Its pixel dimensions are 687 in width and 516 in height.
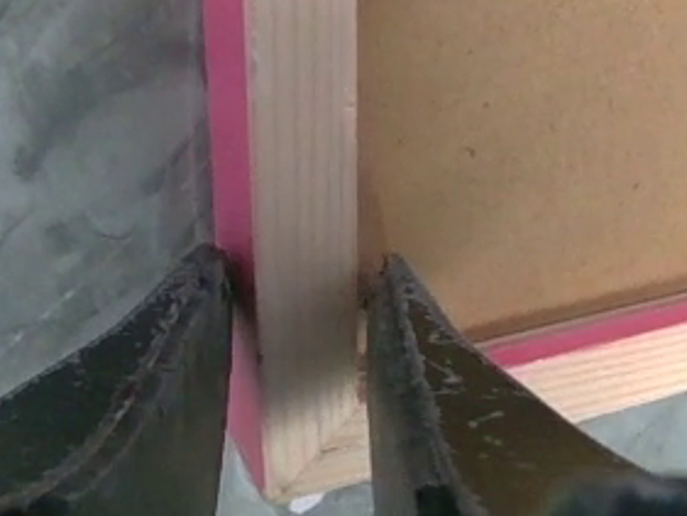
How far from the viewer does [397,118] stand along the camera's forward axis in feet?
0.486

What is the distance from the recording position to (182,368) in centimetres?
10.6

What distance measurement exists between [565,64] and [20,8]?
0.078 metres

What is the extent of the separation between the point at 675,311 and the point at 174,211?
8.9 centimetres

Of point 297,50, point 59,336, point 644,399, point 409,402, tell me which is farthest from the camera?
point 644,399

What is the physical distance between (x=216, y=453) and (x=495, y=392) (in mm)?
52

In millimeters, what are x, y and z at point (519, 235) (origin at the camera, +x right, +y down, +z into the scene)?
(28, -4, 166)

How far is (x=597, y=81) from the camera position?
158 mm

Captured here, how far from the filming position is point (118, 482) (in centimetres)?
8.0

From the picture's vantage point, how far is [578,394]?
0.181 m

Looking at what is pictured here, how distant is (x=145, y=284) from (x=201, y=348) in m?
0.038

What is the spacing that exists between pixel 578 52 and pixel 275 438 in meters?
0.072

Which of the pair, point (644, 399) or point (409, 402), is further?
point (644, 399)

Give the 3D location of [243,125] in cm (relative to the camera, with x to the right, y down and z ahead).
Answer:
(-1.3, -1.7, 13.2)

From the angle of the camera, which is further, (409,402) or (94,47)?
(94,47)

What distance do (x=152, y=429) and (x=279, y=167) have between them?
0.050m

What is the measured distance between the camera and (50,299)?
15.0cm

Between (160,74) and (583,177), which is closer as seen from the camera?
(160,74)

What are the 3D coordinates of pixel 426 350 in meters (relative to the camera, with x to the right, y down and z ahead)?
(0.008, 0.009, 0.106)

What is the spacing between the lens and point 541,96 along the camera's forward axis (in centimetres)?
15.6

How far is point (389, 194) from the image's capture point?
6.05 inches

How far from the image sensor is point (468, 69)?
5.85 inches

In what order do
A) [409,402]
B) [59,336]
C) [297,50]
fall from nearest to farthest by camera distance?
[409,402] < [297,50] < [59,336]
